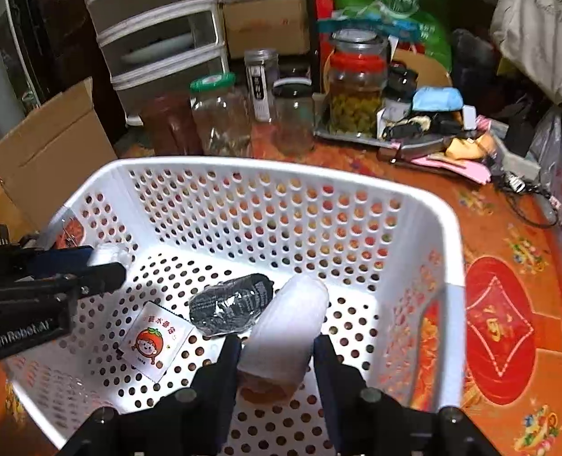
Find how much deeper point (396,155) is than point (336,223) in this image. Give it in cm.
That's about 18.5 cm.

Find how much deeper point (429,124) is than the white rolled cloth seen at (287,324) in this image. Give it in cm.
That's about 27.0 cm.

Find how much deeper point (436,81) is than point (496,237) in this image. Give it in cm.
That's about 35.5 cm.

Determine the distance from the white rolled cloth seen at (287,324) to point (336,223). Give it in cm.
Approximately 10.4 cm.

